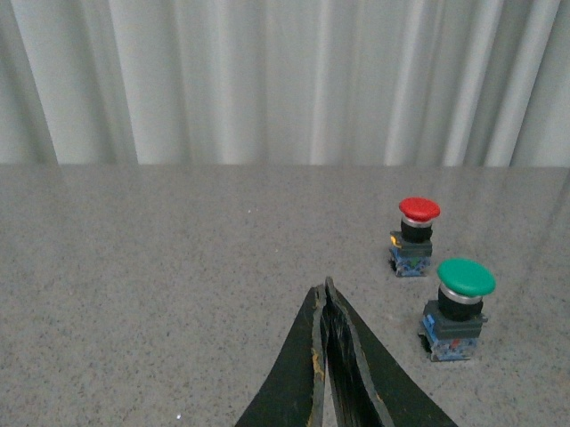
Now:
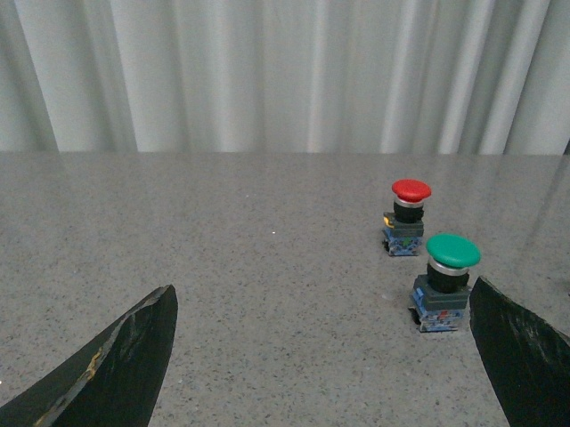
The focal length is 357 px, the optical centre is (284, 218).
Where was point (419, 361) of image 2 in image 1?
[430, 394]
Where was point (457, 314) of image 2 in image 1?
[470, 343]
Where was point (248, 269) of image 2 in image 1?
[250, 290]
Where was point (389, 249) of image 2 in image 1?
[396, 269]
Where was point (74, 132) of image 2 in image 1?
[74, 143]
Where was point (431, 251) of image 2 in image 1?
[443, 278]
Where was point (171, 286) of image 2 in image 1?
on the gripper
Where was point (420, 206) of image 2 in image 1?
[429, 226]
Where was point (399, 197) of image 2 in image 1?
[407, 217]
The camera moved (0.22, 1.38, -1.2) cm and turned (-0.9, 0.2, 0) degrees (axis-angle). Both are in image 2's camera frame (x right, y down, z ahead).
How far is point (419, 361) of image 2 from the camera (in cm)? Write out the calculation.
Same point in image 1: (430, 394)
Lens distortion: small
With the camera's turn undone = (430, 394) rotated by (0.9, -0.2, 0) degrees = (427, 387)
Shift in y = 387 - 361 = 26 px
Pixels from centre = 387 - 218 = 169 px
Depth = (focal length * move down - pixels from centre * move ahead) / shift = (357 * 1.38 - 169 * (-1.2)) / 26 = (492.66 - (-202.8)) / 26 = 695.46 / 26 = 26.7 cm
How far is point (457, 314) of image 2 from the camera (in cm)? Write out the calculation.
Same point in image 1: (470, 343)
Lens distortion: small
With the camera's turn undone = (470, 343) rotated by (0.9, -0.2, 0) degrees = (467, 337)
Shift in y = 337 - 314 = 23 px
Pixels from centre = 337 - 218 = 119 px
Depth = (focal length * move down - pixels from centre * move ahead) / shift = (357 * 1.38 - 119 * (-1.2)) / 23 = (492.66 - (-142.8)) / 23 = 635.46 / 23 = 27.6 cm
